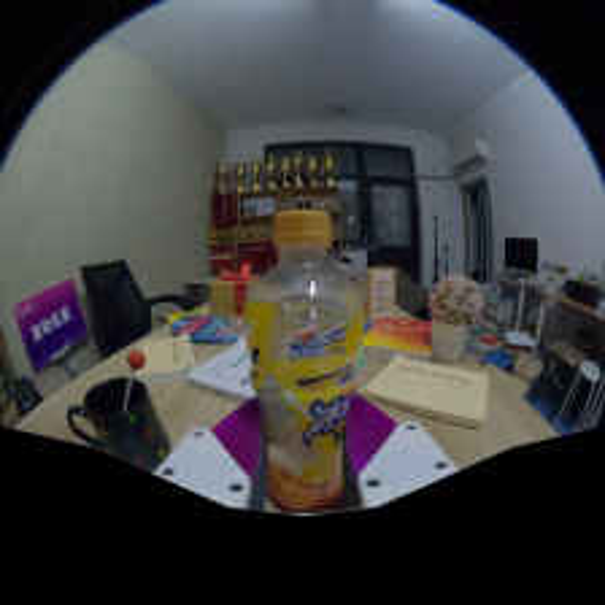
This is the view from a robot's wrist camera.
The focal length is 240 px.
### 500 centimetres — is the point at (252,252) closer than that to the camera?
yes

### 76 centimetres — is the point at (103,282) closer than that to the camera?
no

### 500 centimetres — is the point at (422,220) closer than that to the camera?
yes

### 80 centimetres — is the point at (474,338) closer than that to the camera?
no

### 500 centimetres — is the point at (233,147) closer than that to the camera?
yes

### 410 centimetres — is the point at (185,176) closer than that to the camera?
yes

